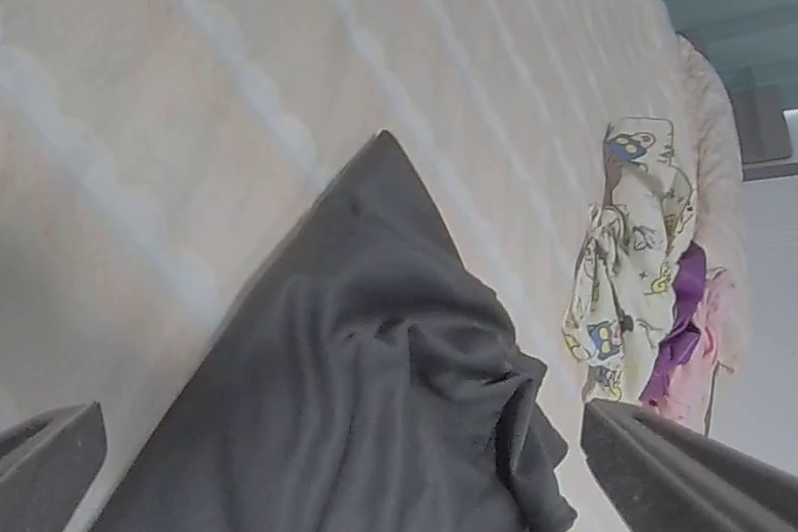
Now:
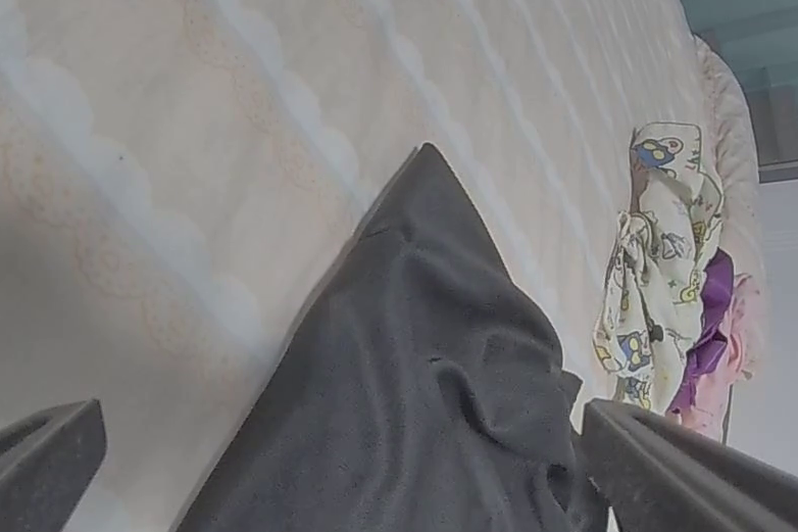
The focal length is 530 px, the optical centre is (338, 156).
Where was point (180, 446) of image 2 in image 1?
[138, 405]
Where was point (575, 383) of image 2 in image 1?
[537, 367]
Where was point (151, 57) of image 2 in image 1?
[117, 46]
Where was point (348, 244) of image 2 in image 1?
[304, 223]
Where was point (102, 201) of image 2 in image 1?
[69, 175]
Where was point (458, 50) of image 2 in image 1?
[421, 43]
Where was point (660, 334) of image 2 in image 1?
[631, 324]
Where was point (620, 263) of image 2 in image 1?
[591, 255]
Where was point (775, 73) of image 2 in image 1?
[759, 72]
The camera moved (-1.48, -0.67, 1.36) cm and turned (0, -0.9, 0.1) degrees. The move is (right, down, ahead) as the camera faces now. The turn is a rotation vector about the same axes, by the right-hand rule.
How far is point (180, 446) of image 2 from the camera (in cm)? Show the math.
Same point in image 1: (138, 405)
Lens distortion: too large to triangulate
Estimated depth: about 14.7 cm
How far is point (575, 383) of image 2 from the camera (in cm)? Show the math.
Same point in image 1: (537, 367)
Lens distortion: too large to triangulate
Estimated depth: about 32.9 cm
